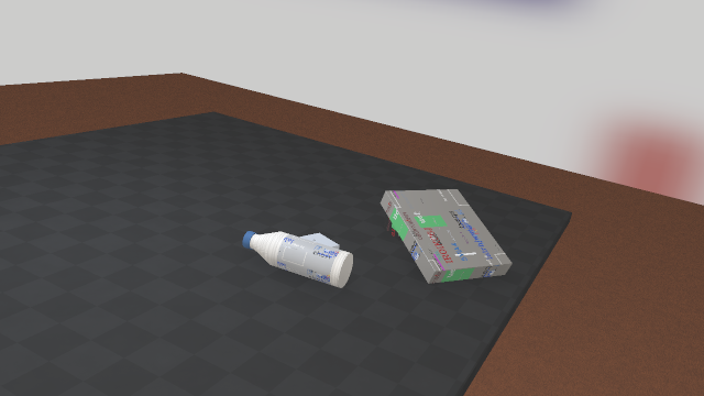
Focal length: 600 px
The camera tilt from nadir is 71°.
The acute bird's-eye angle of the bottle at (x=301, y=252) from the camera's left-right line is 22°.
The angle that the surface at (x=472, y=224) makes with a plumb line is 70°.
